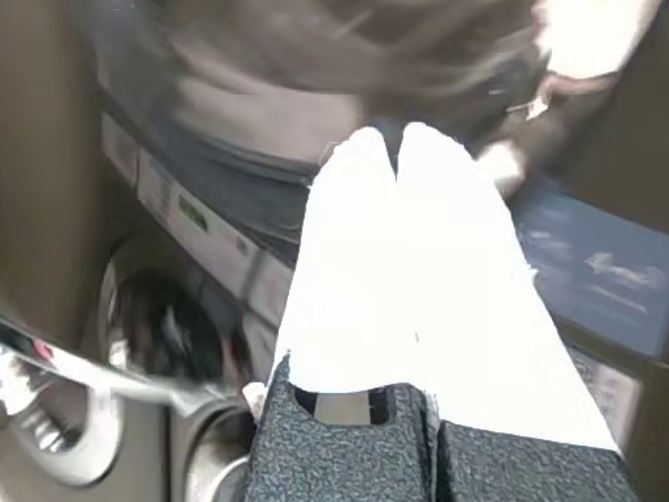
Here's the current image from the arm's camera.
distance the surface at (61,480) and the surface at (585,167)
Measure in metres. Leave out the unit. 1.249
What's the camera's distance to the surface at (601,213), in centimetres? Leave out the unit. 58.8
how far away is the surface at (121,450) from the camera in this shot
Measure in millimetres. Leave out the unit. 1352
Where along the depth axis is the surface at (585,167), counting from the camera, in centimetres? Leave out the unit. 58.4
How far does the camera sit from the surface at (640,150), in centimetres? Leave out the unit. 55.4
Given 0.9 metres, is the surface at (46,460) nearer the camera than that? no
